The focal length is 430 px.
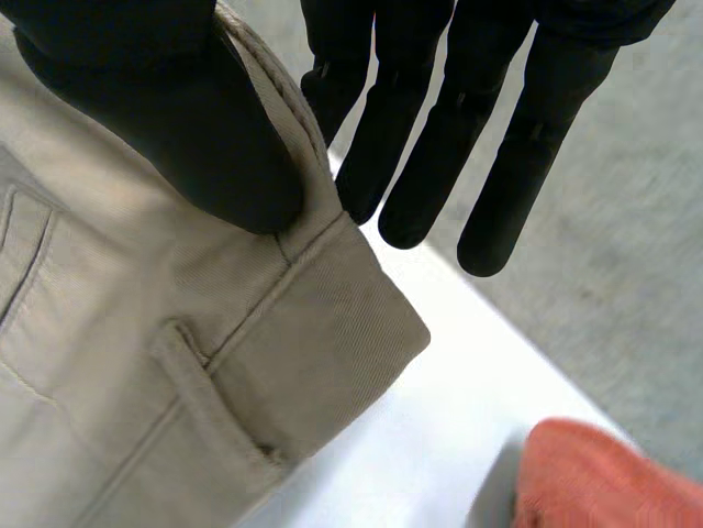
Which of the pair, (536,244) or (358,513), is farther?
(536,244)

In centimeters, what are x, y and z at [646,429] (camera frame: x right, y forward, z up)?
(41.6, 59.7, -23.6)

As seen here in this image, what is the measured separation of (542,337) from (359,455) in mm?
418

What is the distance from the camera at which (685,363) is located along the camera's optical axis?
0.550 meters

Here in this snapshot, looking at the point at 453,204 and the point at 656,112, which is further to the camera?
the point at 453,204

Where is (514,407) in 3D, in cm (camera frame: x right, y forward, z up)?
(19.0, 49.0, -16.7)

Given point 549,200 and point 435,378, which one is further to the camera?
point 549,200

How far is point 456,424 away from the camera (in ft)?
1.355

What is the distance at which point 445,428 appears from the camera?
0.400 meters

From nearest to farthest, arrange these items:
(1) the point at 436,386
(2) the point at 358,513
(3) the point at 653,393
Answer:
1. (2) the point at 358,513
2. (1) the point at 436,386
3. (3) the point at 653,393

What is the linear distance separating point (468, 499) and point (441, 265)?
14.05 inches

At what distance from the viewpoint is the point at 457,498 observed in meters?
0.351

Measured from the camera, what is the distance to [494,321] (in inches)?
24.62

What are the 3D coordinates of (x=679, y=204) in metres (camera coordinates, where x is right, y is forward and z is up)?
(0.394, 0.509, 0.067)

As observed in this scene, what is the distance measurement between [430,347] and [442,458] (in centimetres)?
13.2

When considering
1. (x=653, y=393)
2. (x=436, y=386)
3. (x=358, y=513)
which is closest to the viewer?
(x=358, y=513)

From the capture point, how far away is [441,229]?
68.9cm

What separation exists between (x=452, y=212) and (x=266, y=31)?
44.8 cm

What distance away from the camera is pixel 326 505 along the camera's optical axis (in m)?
0.288

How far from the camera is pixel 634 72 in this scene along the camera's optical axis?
0.495m

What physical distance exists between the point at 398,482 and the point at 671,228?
1.485 ft

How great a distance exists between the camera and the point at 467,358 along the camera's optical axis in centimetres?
50.6

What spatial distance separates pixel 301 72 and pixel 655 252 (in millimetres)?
589
